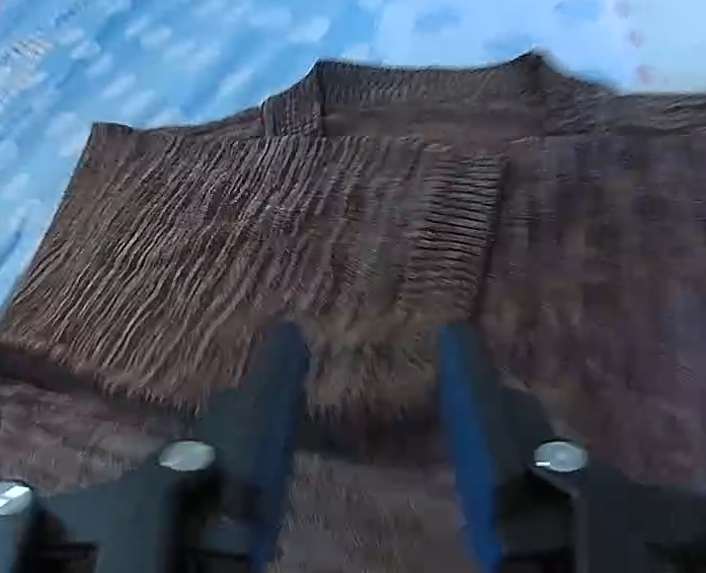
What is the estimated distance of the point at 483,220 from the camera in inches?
9.06

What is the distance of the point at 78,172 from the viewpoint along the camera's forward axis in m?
0.340

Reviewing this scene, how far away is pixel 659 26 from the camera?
291mm

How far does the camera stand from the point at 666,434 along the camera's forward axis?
0.165 meters

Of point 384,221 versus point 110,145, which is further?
point 110,145

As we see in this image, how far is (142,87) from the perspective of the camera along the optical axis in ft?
1.397

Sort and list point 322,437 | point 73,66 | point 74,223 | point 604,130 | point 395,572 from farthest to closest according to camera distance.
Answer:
point 73,66, point 74,223, point 604,130, point 322,437, point 395,572

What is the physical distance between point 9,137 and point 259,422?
47.5cm

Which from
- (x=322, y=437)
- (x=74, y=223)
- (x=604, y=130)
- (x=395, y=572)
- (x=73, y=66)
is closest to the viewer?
(x=395, y=572)

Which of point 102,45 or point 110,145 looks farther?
point 102,45

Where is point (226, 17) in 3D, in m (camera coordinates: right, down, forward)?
(-0.105, -0.216, 0.453)

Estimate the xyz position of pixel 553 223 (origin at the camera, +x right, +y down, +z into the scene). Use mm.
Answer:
(76, -23, 221)

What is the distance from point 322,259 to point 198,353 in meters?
0.062

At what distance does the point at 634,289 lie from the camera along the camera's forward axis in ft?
0.634

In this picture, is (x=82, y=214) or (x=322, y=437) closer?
(x=322, y=437)

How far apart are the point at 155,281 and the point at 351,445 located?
124 mm

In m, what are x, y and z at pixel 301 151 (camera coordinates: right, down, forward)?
(-0.025, -0.065, 0.290)

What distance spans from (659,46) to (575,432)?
22.3 centimetres

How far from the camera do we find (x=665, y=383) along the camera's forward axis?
173mm

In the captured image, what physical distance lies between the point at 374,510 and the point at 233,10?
418 mm

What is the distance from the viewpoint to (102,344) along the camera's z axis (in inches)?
9.86

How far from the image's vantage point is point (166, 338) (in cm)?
24.4

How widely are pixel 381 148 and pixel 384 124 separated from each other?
0.032 metres
